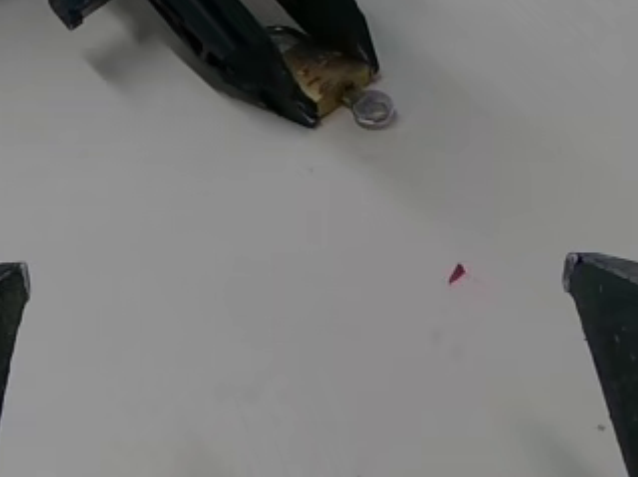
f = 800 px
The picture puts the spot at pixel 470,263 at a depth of twenty-one centimetres.
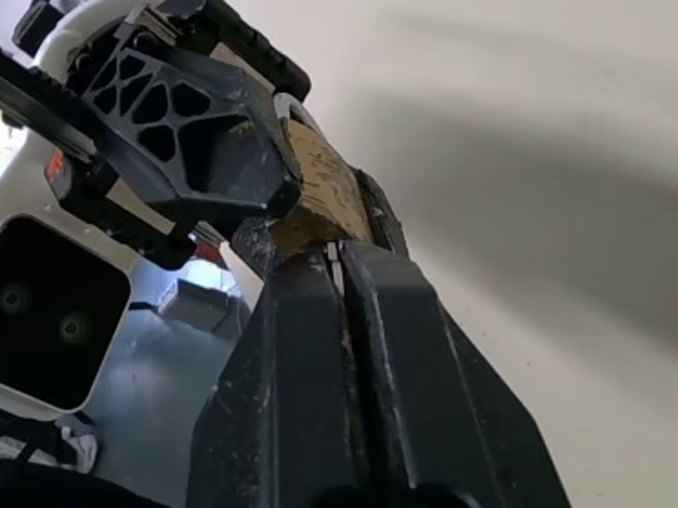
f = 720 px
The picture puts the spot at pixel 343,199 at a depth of eleven centimetres.
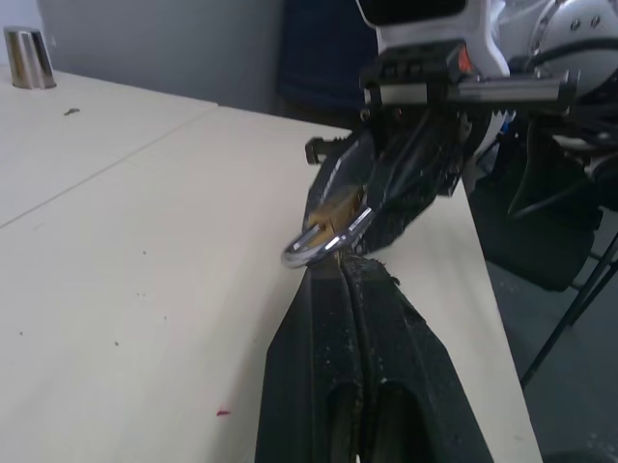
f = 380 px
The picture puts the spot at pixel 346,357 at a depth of six centimetres.
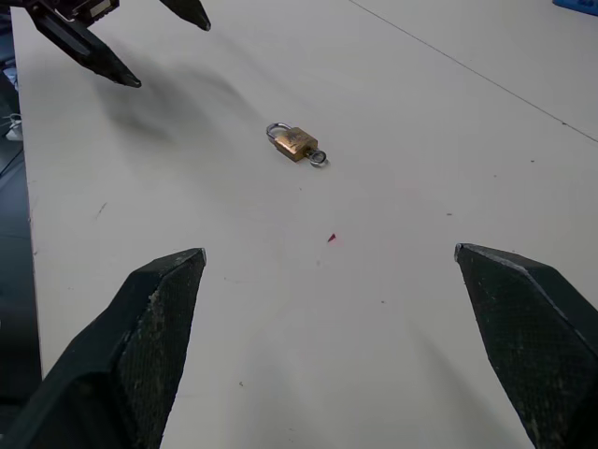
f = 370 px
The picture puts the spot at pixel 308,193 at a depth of twenty-four centimetres.
